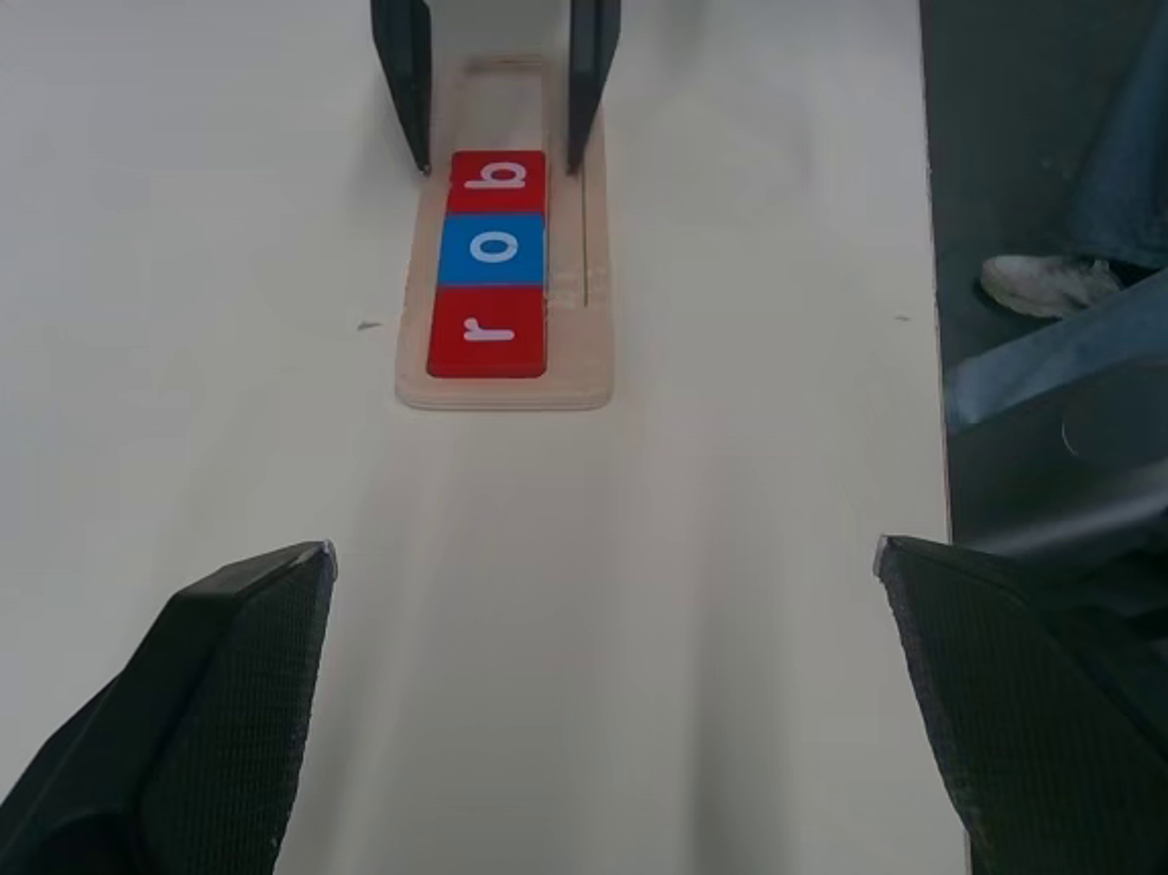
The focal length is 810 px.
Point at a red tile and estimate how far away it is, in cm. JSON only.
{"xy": [489, 330], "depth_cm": 23.1}
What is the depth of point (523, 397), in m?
0.222
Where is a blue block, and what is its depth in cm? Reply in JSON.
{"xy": [489, 249], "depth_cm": 24.8}
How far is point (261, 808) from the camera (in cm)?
7.7
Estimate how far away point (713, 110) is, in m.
0.286
